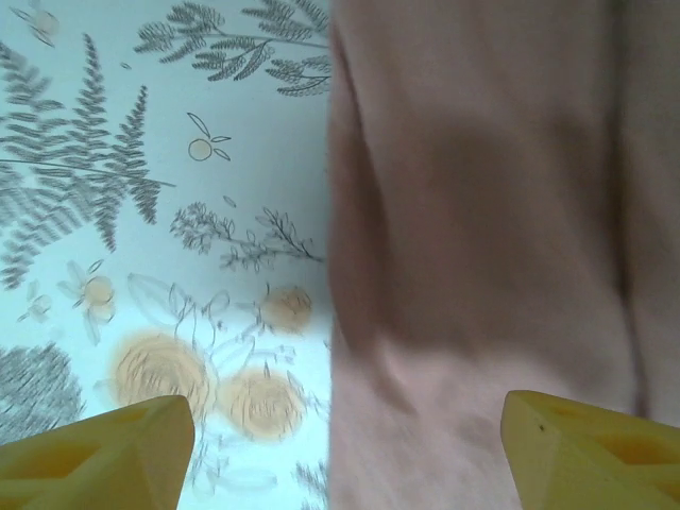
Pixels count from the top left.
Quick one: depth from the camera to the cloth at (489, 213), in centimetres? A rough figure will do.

Depth: 14cm.

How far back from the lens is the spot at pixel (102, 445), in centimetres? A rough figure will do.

7cm, roughly.

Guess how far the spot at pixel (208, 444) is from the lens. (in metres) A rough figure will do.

Approximately 0.16m.

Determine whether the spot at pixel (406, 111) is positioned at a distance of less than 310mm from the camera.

Yes

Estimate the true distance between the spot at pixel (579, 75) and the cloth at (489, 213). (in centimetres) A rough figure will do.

Roughly 5cm in a straight line.

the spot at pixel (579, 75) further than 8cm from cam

Yes

